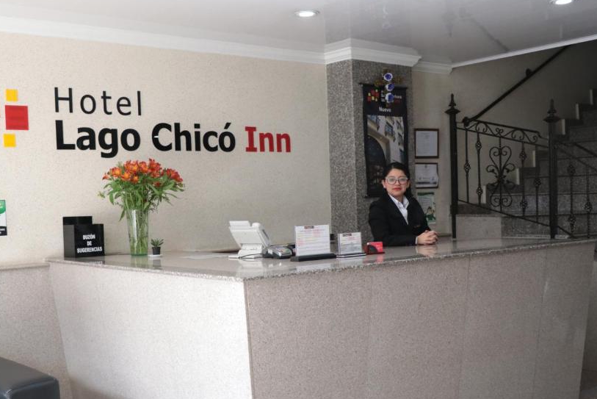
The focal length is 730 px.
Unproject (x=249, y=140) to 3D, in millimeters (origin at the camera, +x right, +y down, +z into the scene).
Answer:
(-405, -483, 6016)

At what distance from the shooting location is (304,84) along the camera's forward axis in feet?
21.0

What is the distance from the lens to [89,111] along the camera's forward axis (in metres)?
5.14

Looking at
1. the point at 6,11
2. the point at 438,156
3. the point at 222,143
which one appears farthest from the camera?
the point at 438,156

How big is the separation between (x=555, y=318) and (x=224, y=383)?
240cm

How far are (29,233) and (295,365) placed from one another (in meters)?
2.40

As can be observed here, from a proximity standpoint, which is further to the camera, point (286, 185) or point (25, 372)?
point (286, 185)

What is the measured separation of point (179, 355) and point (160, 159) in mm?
2182

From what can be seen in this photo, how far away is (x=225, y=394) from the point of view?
3.37 m

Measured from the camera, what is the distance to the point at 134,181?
4791mm

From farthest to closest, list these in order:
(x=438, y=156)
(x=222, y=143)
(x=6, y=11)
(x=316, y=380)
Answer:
(x=438, y=156)
(x=222, y=143)
(x=6, y=11)
(x=316, y=380)

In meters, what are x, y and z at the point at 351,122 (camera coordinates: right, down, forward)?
(0.46, -0.66, 6.34)

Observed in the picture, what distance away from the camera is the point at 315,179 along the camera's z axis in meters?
6.46

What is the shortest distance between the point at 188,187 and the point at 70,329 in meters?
1.47

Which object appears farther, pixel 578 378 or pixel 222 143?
pixel 222 143

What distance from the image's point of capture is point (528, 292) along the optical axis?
14.8 feet

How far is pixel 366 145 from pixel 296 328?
330 cm

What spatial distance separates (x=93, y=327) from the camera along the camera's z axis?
4419 millimetres

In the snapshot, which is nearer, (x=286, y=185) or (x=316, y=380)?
(x=316, y=380)

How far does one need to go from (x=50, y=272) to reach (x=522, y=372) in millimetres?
3104

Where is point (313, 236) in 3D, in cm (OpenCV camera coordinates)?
(8, 20, 397)

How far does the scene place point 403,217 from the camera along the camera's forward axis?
207 inches

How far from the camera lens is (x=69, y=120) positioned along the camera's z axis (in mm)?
5052
